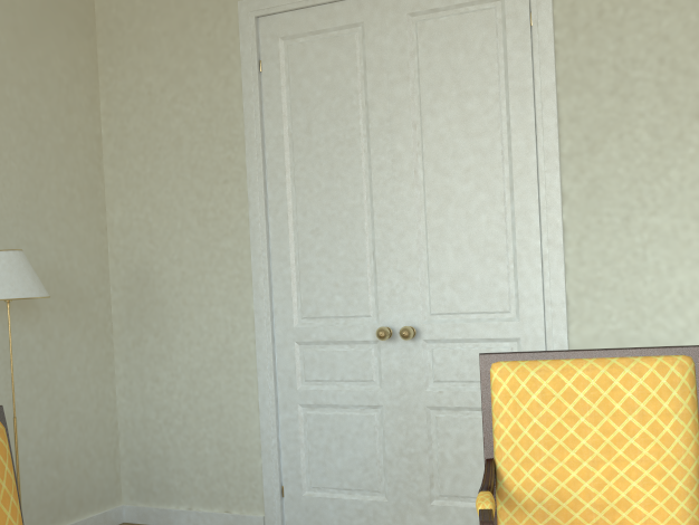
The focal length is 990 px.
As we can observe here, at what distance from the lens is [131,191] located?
5.55 m

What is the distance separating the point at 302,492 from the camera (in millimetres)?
5118

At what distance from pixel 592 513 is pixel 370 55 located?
106 inches

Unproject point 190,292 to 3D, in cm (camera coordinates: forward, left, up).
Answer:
(538, 87, -16)

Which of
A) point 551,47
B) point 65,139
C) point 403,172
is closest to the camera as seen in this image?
point 551,47

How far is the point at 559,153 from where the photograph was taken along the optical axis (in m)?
4.54

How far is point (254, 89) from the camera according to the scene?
5184 mm

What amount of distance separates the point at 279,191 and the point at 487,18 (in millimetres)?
1337

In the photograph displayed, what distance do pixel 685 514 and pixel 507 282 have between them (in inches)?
72.1

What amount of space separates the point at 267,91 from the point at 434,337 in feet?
5.11

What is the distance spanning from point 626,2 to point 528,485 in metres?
2.36

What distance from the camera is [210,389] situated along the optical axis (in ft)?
17.5

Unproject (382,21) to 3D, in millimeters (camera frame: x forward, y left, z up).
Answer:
(4906, -157, 1174)

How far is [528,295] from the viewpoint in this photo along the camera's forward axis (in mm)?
4616

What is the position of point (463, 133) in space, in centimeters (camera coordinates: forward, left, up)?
(474, -54, 61)

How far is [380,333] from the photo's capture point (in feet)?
15.8

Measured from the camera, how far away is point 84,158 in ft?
18.0

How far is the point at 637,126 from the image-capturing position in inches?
173

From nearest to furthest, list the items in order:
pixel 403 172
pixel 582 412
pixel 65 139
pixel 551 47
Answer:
pixel 582 412, pixel 551 47, pixel 403 172, pixel 65 139

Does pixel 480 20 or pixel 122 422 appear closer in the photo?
pixel 480 20

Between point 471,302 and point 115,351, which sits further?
point 115,351

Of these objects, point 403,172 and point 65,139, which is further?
point 65,139

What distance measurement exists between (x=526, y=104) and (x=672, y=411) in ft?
6.53
